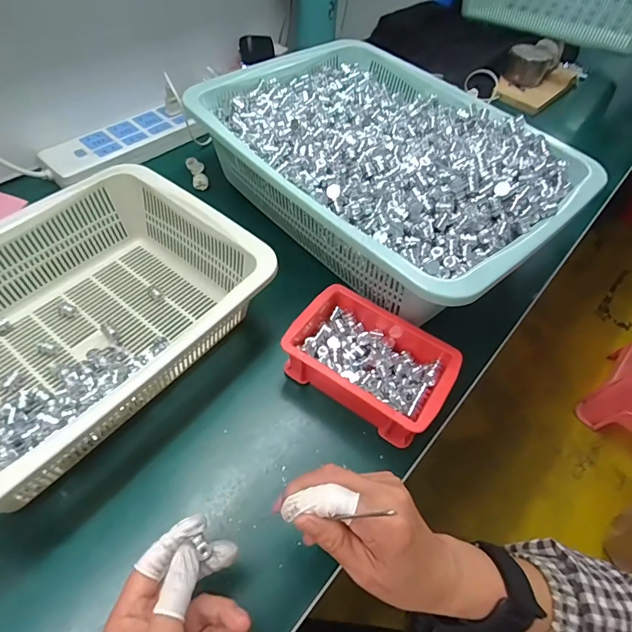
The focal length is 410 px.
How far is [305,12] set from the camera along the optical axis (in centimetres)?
69.3

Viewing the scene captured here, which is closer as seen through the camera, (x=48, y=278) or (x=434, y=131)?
(x=48, y=278)

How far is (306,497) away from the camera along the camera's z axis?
24.8cm

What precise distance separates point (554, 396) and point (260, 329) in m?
1.206

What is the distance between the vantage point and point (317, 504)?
24.1 cm

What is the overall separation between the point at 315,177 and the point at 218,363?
22.2cm

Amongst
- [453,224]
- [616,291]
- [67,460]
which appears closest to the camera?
[67,460]

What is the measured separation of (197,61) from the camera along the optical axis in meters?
0.736

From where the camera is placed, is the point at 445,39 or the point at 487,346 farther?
the point at 445,39

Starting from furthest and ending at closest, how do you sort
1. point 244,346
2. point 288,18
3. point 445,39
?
1. point 445,39
2. point 288,18
3. point 244,346

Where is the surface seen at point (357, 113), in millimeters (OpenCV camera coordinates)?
(58, -287, 582)

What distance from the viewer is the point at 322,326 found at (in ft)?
1.385

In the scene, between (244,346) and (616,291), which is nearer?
(244,346)

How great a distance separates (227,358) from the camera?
438 mm

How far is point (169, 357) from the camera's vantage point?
1.084ft

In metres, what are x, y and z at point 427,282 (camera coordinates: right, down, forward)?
(0.096, -0.029, 0.352)

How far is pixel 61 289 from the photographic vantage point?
17.98 inches

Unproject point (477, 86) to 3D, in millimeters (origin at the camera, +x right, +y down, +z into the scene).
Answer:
(322, -457, 817)

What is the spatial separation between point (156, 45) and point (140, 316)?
616 mm

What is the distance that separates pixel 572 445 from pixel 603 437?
11.8 cm

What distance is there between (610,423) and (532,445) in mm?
259

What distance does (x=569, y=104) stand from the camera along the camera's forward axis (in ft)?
3.399

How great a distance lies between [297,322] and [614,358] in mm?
1511
